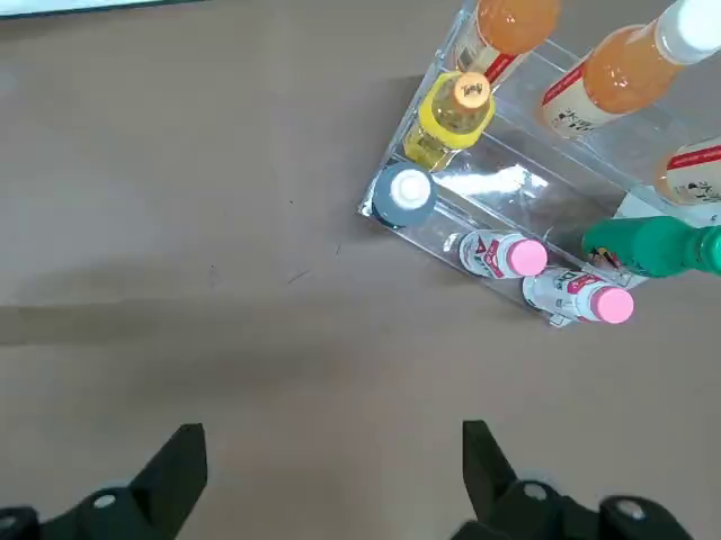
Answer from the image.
### Would the NumPy slice img[:, img.shape[1] // 2:] include the orange bottle at column 637, row 62?
Yes

### Would the orange bottle at column 637, row 62 be cut away before the middle if you cropped the photo bit by bit from its left side?
No

### Would the small orange-brown cap at column 471, row 90 be cut away before the middle if you cropped the photo bit by bit from its left side?
No

